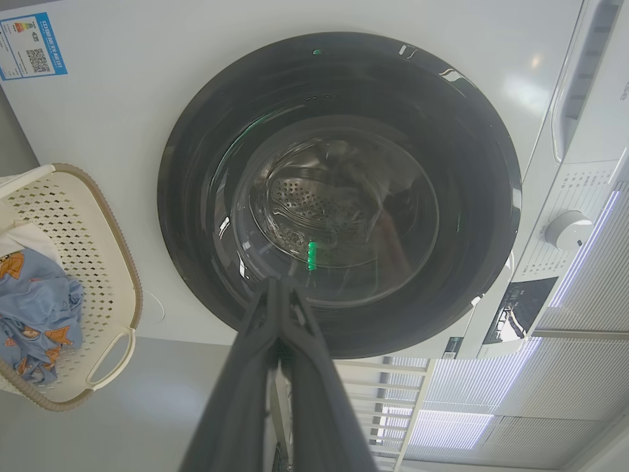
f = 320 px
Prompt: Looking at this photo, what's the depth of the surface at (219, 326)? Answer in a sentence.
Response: Looking through the camera, the surface at (219, 326) is about 61 centimeters away.

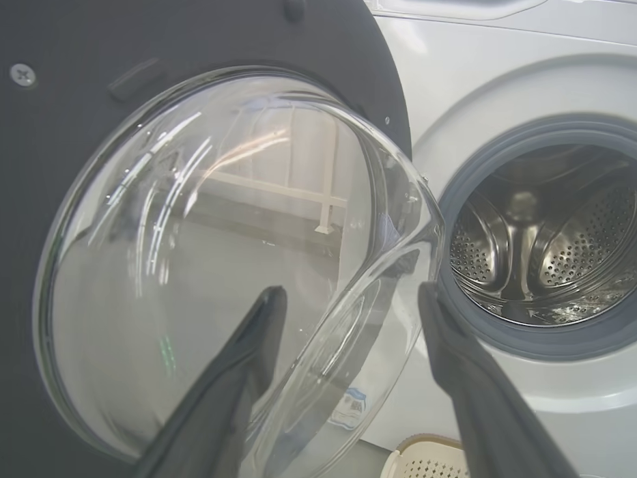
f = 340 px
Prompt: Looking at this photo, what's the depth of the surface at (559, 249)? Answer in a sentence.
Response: Looking through the camera, the surface at (559, 249) is about 66 centimeters away.

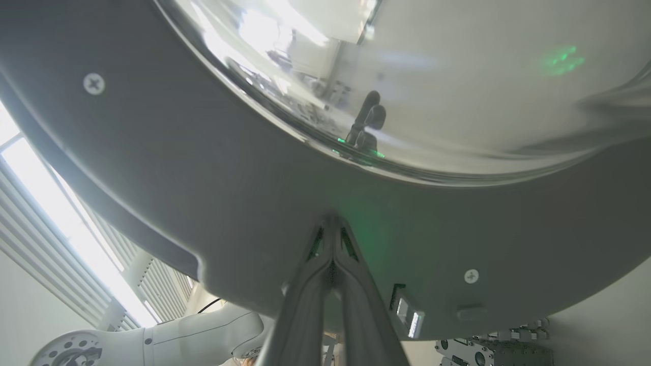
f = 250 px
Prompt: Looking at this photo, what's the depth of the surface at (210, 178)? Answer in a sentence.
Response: Looking through the camera, the surface at (210, 178) is about 10 centimeters away.

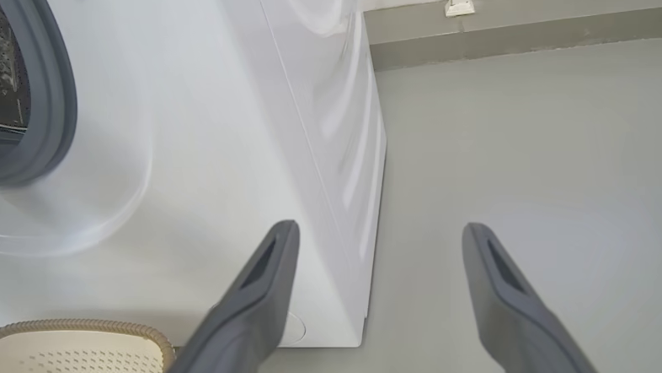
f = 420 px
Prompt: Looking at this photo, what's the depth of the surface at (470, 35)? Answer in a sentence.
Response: Looking through the camera, the surface at (470, 35) is about 91 centimeters away.

